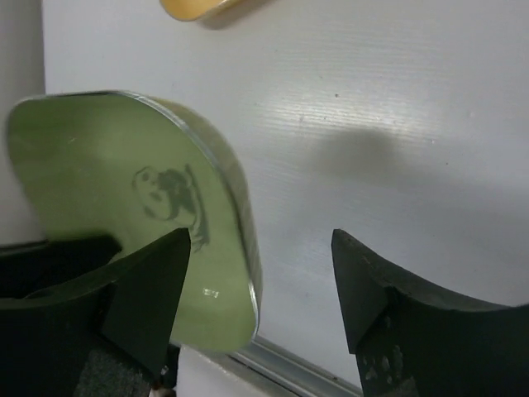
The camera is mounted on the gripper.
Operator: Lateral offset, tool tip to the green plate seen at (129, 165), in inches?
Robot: Roughly 3.0 inches left.
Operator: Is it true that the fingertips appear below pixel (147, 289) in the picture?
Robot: No.
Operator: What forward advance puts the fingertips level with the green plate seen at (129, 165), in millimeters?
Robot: I'd say 50 millimeters.
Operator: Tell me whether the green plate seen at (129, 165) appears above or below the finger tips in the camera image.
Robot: The green plate seen at (129, 165) appears above the finger tips in the camera image.
